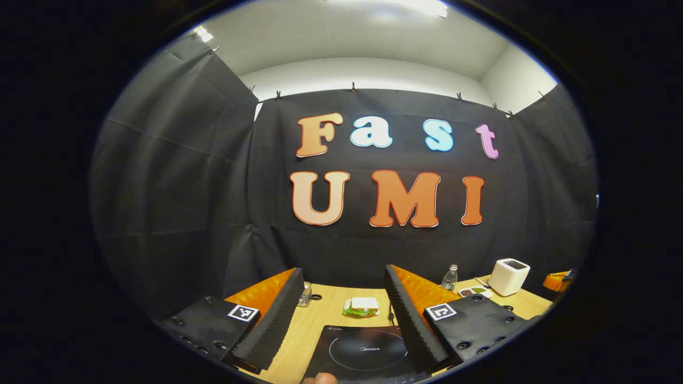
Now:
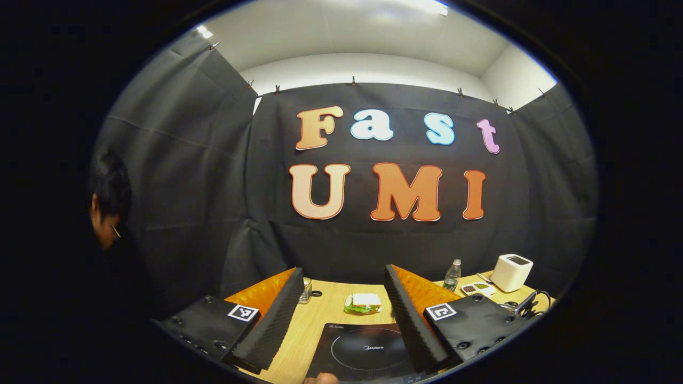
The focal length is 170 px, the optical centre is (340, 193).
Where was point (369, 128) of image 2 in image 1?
[368, 135]
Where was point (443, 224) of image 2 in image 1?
[441, 230]
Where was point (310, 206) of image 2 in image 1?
[311, 212]
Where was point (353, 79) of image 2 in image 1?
[353, 85]
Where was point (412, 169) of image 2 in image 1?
[411, 176]
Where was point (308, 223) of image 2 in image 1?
[309, 229]
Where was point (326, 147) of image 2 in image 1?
[326, 154]
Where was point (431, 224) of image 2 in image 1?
[429, 230]
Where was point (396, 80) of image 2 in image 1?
[396, 86]
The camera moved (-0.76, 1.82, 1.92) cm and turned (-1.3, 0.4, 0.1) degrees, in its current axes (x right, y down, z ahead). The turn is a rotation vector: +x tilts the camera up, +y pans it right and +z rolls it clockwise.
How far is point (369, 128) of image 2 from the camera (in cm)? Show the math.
Match in image 1: (368, 135)
Lens distortion: too large to triangulate
Estimated depth ≈ 86.8 cm
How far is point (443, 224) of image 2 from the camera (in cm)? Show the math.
Match in image 1: (441, 230)
Lens distortion: too large to triangulate
Estimated depth ≈ 76.1 cm
